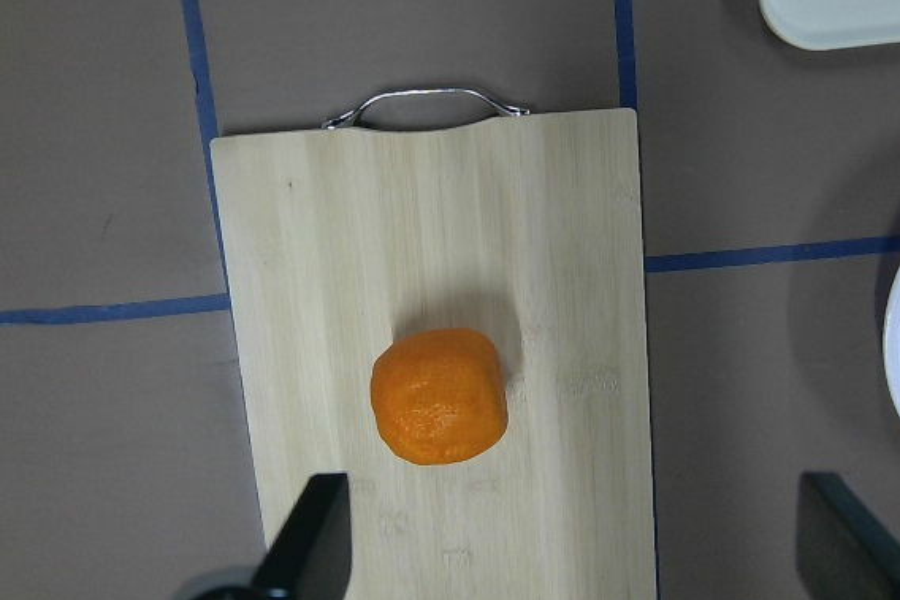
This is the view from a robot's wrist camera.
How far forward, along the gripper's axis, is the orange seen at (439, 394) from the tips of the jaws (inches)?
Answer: 8.1
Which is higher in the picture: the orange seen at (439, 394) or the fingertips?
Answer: the orange seen at (439, 394)
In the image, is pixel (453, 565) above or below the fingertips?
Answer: below
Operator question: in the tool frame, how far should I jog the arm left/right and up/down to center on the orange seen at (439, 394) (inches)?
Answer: left by 2.0, down by 1.9
